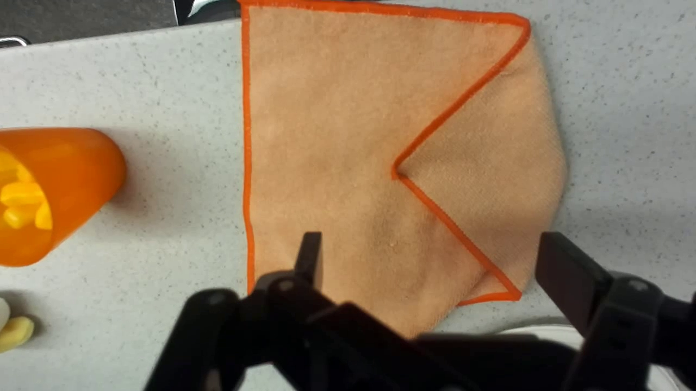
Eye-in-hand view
| the spot at [203, 360] compared to the orange cup at [82, 179], nearer | spot at [203, 360] |
| proximity winner the spot at [215, 374] vs the spot at [0, 261] | spot at [215, 374] |
| the spot at [467, 234] distance from viewpoint (centimeters) | 25.3 |
| distance the spot at [392, 84] to the orange cup at [82, 179] (centimeters) | 19.3 |
| estimated depth of the spot at [392, 84] (centimeters) | 23.7 |
| straight-line distance the spot at [355, 113] to the spot at [536, 189] (centimeters) | 11.8 |
| depth to the spot at [355, 113] (centimeters) | 24.6 |
